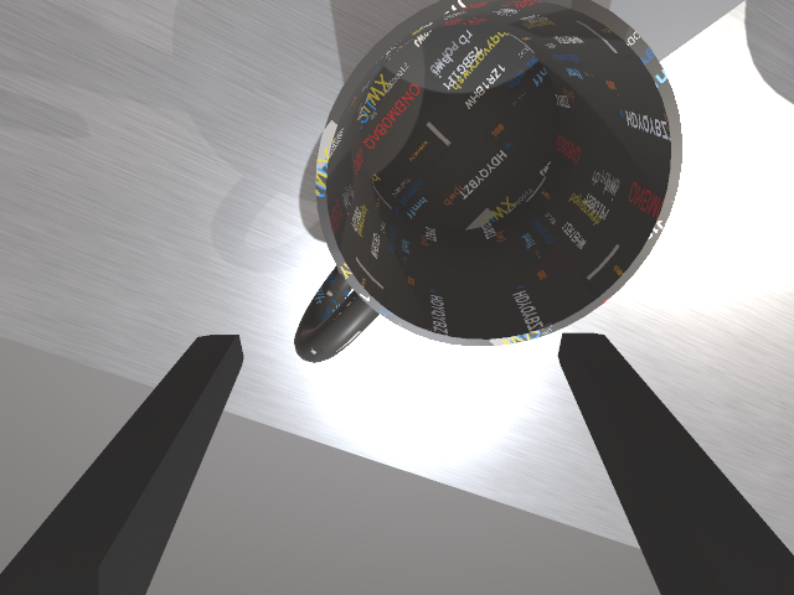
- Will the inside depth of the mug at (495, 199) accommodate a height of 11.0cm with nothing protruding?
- No
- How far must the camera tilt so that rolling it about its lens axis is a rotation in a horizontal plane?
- 29°
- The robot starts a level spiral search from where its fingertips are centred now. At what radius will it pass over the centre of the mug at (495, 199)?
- 2.9cm
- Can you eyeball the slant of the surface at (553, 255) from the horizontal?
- 89°
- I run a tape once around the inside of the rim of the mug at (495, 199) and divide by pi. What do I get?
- 7.2cm
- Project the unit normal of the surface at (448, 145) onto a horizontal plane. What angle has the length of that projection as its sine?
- 0°
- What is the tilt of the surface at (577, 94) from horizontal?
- 88°
